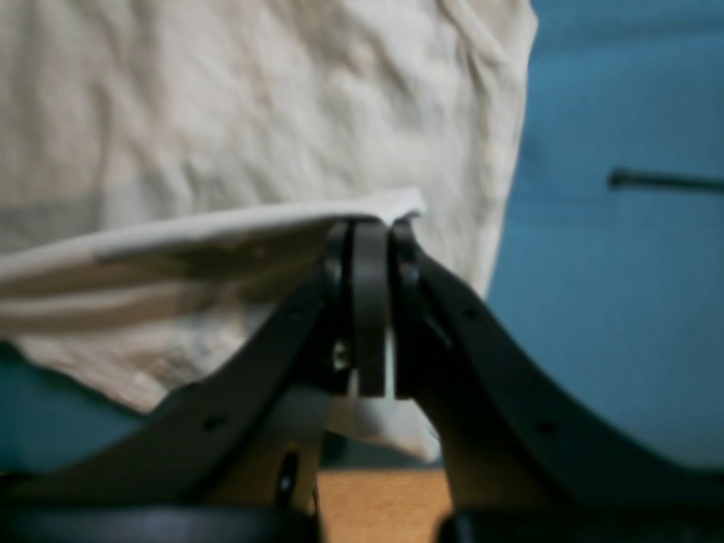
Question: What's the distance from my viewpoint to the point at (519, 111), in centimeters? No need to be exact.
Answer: 17 cm

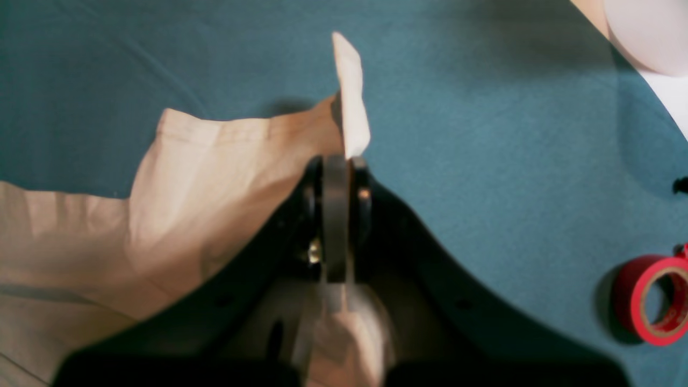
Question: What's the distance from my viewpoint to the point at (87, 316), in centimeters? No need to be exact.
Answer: 19 cm

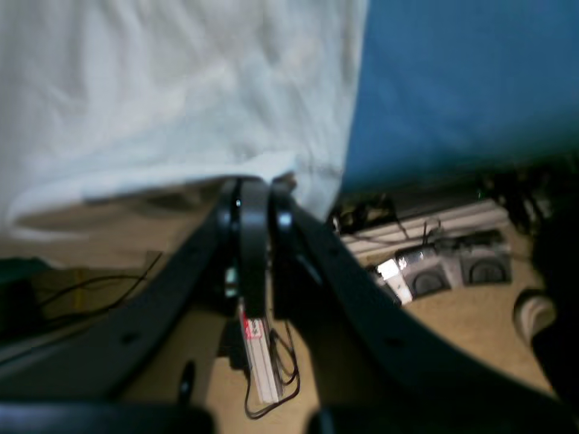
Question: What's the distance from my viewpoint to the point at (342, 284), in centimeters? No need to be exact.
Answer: 7 cm

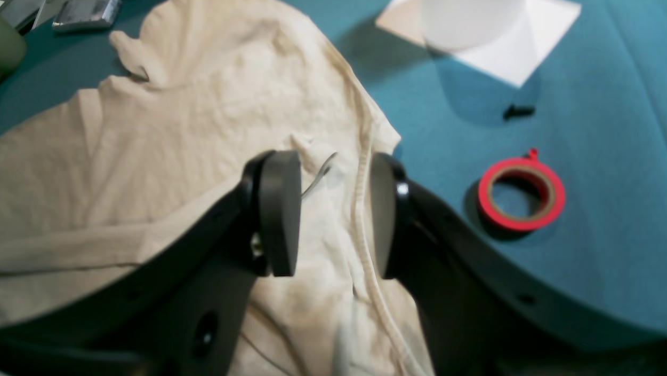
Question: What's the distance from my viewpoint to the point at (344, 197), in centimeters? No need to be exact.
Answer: 23 cm

